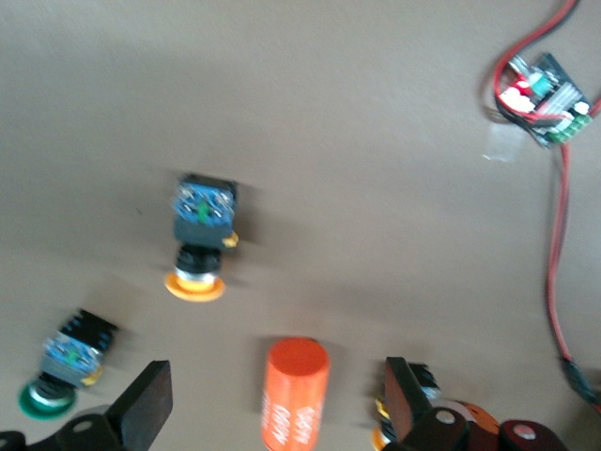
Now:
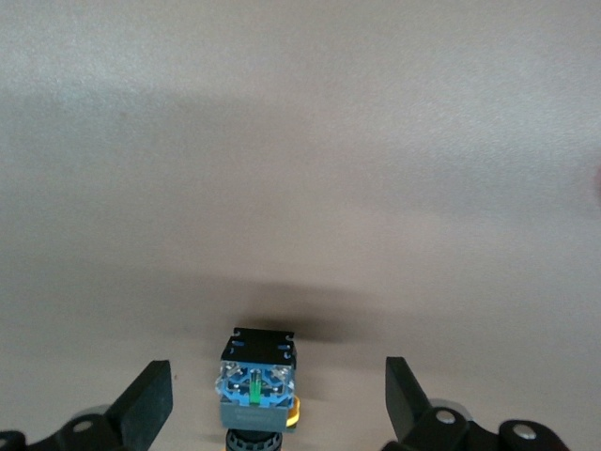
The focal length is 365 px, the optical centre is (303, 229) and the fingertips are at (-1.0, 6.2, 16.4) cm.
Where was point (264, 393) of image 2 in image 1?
[210, 215]
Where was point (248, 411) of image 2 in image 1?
[196, 228]
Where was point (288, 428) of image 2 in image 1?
[227, 249]
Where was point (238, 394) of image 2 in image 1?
[189, 213]
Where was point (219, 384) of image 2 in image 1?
[174, 203]
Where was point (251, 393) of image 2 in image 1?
[199, 214]
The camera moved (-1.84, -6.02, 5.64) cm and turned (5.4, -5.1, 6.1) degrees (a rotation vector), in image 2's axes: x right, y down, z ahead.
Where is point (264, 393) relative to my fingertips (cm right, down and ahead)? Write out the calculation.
Match in image 1: (210, 215)
Lens distortion: small
Corrected for the turn = (210, 215) rotated by (-5.4, 5.1, -6.1) degrees = (245, 257)
Shift in y = 257 - 393 = -136 px
Pixels from centre = 257 - 229 = 28 px
Depth = (focal length * move down - pixels from centre * move ahead) / shift = (365 * (-6.02) - 28 * 5.64) / (-136) = (-2197.3 - 157.92) / (-136) = -2355.22 / (-136) = 17.3 cm
Right of the camera = (x - centre x) * depth / focal length = (264 - 303) * 17.3 / 365 = -1.8 cm
Down from the camera = (y - centre y) * depth / focal length = (393 - 229) * 17.3 / 365 = 7.8 cm
Offset = (right, down, depth) - fingertips = (-1.8, 7.8, 17.3) - (-1.0, 6.2, 16.4) = (-0.8, 1.6, 0.9) cm
Is that point where the fingertips would close? maybe
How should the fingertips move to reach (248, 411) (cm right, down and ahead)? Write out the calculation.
Match in image 1: (196, 228)
Lens distortion: small
Corrected for the turn = (196, 228) rotated by (-5.4, 5.1, -6.1) degrees = (232, 272)
Shift in y = 272 - 411 = -139 px
Pixels from centre = 272 - 229 = 43 px
Depth = (focal length * move down - pixels from centre * move ahead) / shift = (365 * (-6.02) - 43 * 5.64) / (-139) = (-2197.3 - 242.52) / (-139) = -2439.82 / (-139) = 17.6 cm
Right of the camera = (x - centre x) * depth / focal length = (248 - 303) * 17.6 / 365 = -2.7 cm
Down from the camera = (y - centre y) * depth / focal length = (411 - 229) * 17.6 / 365 = 8.8 cm
Offset = (right, down, depth) - fingertips = (-2.7, 8.8, 17.6) - (-1.0, 6.2, 16.4) = (-1.7, 2.6, 1.2) cm
Is that point where the fingertips would close? no
